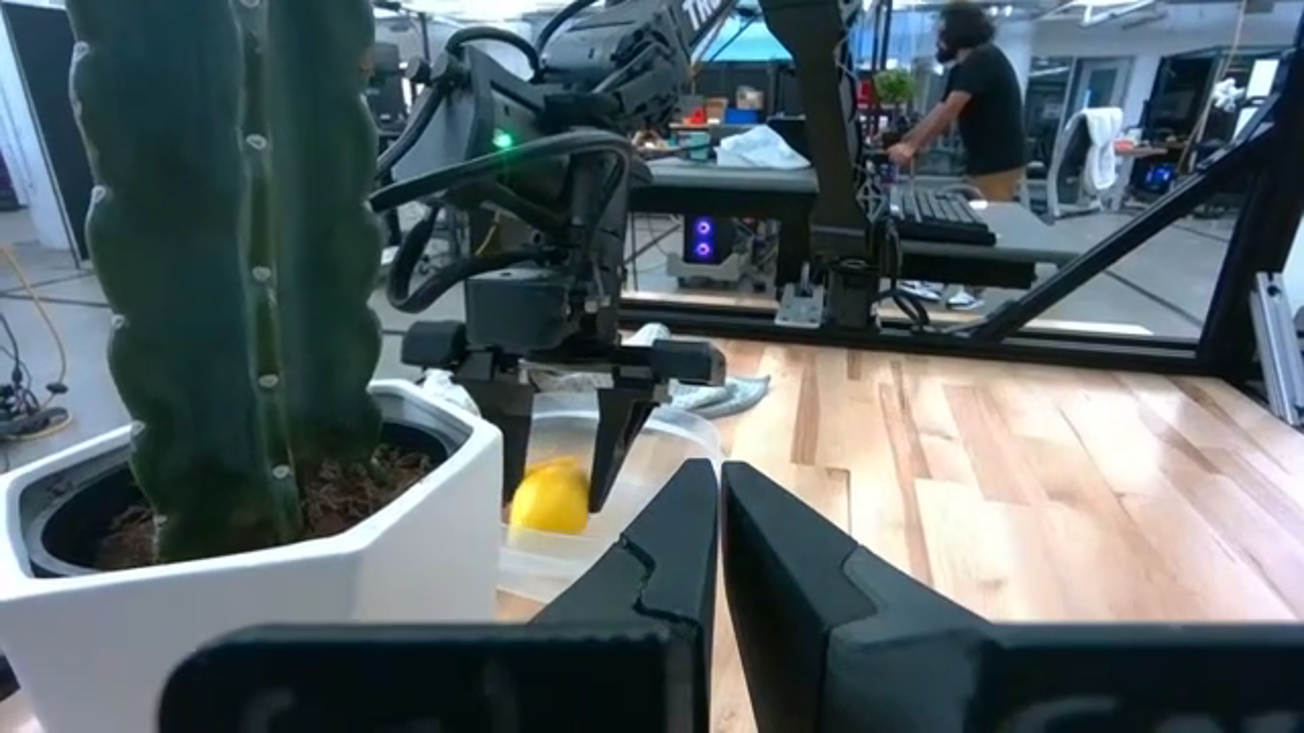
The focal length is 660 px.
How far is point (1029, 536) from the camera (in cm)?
43.4
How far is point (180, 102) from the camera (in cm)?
15.0
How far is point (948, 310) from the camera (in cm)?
87.3
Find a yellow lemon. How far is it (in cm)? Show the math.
Position in the image: (551, 501)
Endpoints: (516, 494), (587, 494)
Size in pixels = 587 - 516 = 71 px
Physical size ≈ 3.9 cm
Distance from the camera = focal length × physical size / size in pixels = 660 × 3.9 / 71 = 36.3 cm
